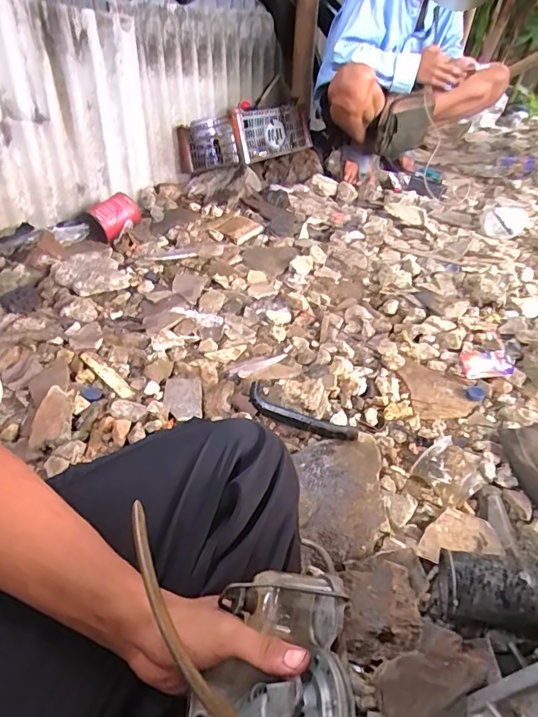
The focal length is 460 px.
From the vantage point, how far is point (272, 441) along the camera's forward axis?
46.4 centimetres

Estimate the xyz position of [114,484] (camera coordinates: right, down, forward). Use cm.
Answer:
(-14.9, 12.2, 44.3)

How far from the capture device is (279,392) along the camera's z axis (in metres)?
0.848

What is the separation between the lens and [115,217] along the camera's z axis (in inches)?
47.28

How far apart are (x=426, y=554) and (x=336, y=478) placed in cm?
16.0

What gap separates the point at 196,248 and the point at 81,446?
0.649 meters

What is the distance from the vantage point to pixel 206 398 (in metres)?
0.820

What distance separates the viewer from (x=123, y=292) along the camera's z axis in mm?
1062

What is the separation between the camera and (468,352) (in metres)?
0.964

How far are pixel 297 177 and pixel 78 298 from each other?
922 mm

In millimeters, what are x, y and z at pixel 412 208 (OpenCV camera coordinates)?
(462, -483, 1476)

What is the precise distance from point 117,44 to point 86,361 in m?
0.832

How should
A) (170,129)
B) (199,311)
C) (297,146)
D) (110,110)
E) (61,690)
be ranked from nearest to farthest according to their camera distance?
(61,690) → (199,311) → (110,110) → (170,129) → (297,146)

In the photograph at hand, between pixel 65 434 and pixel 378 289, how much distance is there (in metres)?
0.791

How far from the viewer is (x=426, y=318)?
1.026 meters

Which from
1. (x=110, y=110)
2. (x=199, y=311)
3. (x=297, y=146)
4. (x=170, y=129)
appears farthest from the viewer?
(x=297, y=146)

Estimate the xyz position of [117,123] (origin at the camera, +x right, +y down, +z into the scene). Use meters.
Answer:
(-0.411, -0.637, 1.244)

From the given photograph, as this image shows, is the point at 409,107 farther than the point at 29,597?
Yes

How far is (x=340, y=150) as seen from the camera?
65.86 inches

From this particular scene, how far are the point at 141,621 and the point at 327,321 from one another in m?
0.778

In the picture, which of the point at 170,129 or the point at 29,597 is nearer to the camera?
the point at 29,597

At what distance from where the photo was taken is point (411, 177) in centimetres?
165.3
